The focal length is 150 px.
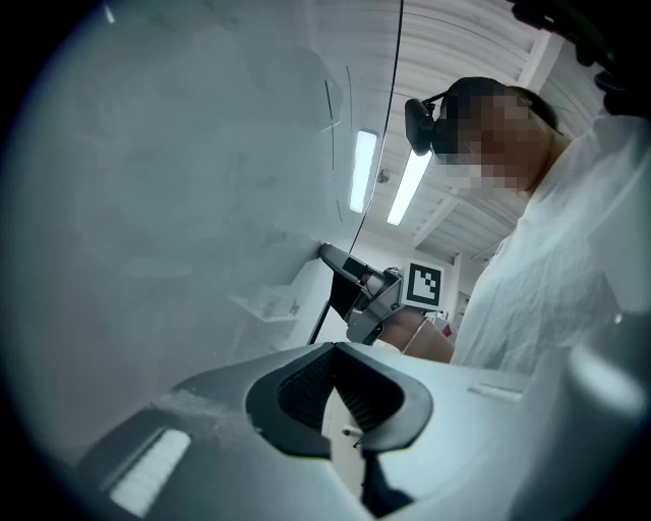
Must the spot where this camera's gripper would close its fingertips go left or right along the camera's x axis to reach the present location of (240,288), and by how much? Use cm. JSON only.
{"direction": "left", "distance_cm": 7.4}

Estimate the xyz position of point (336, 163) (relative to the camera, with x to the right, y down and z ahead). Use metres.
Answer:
(0.011, -0.131, 0.183)

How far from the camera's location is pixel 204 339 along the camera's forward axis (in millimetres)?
83

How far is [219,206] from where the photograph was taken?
65 millimetres

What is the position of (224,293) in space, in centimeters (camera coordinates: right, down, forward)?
(-7.0, 2.1, 9.1)

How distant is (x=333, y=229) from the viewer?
0.975 feet

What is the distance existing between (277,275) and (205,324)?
0.084m

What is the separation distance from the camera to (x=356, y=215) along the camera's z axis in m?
0.509

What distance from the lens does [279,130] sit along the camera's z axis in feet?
0.254

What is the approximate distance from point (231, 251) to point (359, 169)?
33.6 cm

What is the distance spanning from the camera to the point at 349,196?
0.326m

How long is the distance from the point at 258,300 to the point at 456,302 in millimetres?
2971

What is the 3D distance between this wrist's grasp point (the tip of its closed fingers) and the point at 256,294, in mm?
79

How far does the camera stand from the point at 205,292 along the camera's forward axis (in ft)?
0.249

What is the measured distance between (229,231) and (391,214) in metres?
2.112

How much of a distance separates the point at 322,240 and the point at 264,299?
0.147 meters

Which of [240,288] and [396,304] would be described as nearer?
[240,288]

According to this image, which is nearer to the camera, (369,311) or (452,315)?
(369,311)

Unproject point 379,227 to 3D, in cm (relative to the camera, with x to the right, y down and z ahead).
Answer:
(101.0, -66.6, 284.4)

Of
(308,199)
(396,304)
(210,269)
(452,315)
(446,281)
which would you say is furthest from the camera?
(446,281)

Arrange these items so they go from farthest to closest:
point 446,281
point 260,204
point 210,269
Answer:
1. point 446,281
2. point 260,204
3. point 210,269

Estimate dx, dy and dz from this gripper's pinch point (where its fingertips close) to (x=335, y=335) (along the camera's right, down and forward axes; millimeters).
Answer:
(105, 1048, 2058)

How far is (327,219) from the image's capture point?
0.240m

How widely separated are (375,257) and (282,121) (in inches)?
108.82

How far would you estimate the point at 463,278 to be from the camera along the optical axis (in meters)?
2.197

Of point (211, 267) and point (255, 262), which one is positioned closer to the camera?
point (211, 267)

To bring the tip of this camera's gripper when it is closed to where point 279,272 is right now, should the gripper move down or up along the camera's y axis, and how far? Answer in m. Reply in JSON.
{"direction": "up", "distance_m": 0.042}
